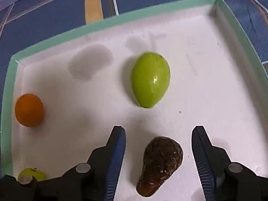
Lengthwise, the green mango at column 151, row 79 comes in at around 5.2 centimetres.
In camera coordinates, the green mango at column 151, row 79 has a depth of 17.3 centimetres.
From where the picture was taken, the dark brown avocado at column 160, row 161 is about 14.5 centimetres away.
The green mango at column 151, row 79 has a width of 3.7 centimetres.
